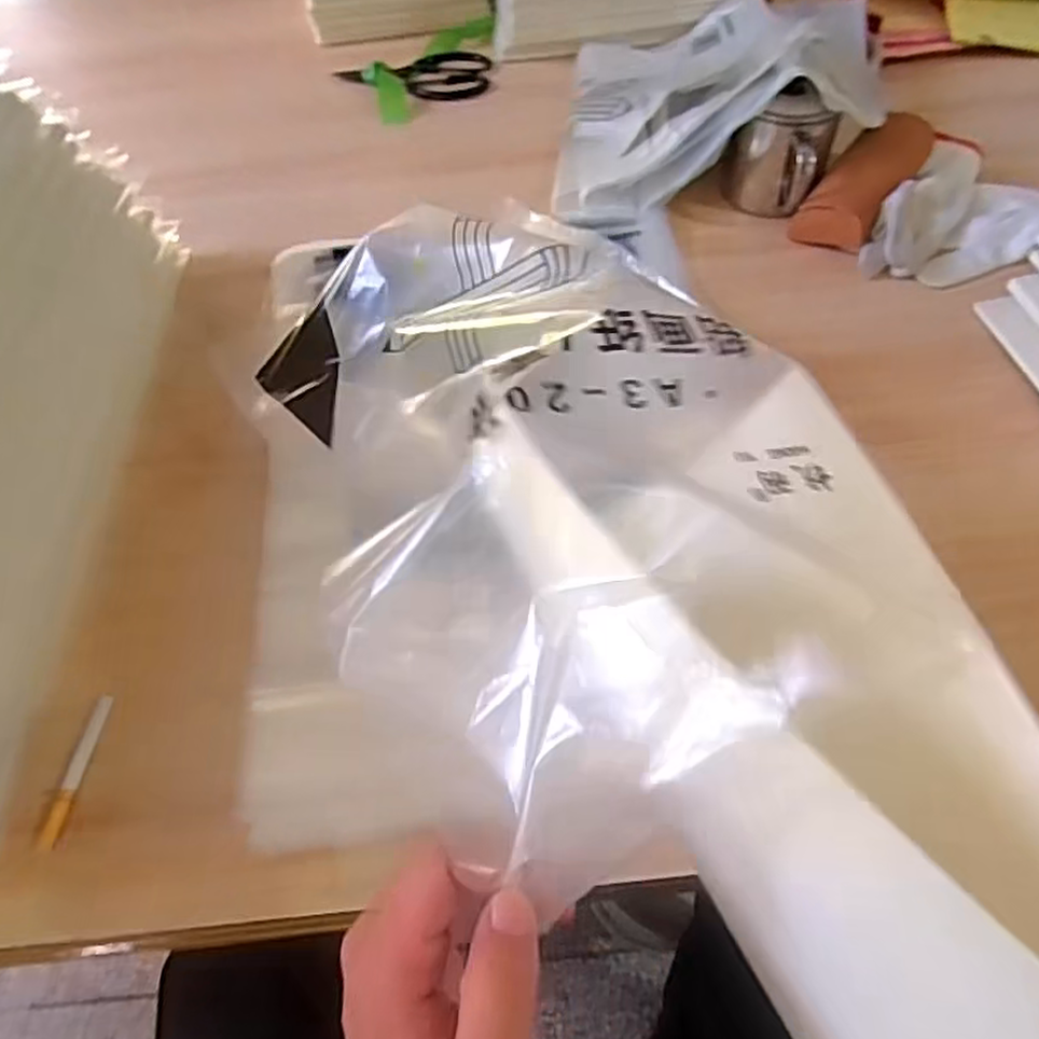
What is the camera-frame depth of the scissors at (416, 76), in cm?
84.7
